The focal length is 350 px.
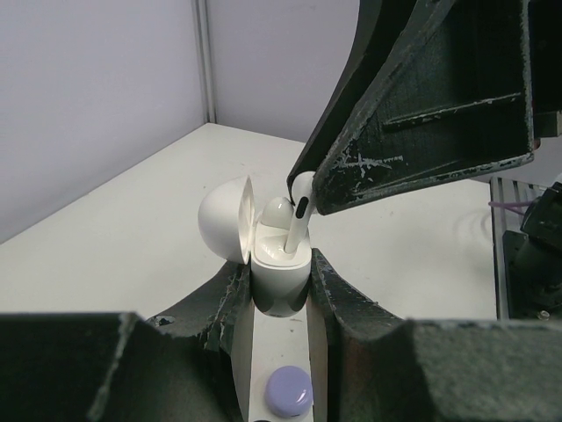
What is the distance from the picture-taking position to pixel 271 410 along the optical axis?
0.343 meters

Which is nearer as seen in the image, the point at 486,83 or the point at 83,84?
the point at 486,83

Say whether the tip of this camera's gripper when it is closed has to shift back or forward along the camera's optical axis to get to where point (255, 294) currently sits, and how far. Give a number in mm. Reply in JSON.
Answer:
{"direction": "back", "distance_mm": 27}

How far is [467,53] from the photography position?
0.118 metres

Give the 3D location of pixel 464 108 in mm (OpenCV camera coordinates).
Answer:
(65, -38, 121)

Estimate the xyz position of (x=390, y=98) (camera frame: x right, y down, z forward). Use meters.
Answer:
(0.037, -0.039, 0.116)

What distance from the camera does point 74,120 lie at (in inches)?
23.88

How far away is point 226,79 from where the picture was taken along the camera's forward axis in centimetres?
89.7

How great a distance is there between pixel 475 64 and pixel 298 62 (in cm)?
74.2

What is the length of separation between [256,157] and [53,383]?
764 mm

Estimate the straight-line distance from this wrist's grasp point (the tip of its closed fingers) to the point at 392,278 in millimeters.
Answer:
388

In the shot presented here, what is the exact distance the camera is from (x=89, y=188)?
0.671 metres

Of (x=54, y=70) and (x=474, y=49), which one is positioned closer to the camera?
(x=474, y=49)

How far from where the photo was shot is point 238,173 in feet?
2.368

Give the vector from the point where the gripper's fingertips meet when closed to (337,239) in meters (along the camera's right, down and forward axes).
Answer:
(0.091, 0.023, 0.410)

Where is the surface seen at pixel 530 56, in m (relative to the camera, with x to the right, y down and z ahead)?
(0.086, -0.055, 0.118)

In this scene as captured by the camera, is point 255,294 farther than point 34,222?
No

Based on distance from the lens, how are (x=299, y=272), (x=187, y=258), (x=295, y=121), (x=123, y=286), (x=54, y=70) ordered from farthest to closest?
1. (x=295, y=121)
2. (x=54, y=70)
3. (x=187, y=258)
4. (x=123, y=286)
5. (x=299, y=272)

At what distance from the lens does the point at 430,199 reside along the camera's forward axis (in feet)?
2.180

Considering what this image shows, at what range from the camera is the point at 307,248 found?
12.2 cm

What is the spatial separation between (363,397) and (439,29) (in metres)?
0.116

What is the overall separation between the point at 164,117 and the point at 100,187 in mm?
243

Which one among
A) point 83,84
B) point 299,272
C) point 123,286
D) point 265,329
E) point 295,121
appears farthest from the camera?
point 295,121

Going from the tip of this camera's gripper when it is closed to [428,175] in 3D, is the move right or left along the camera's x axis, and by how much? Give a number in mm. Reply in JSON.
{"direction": "right", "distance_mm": 53}

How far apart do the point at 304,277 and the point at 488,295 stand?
0.463 metres

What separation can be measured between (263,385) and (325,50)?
681 millimetres

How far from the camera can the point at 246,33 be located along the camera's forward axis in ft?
2.666
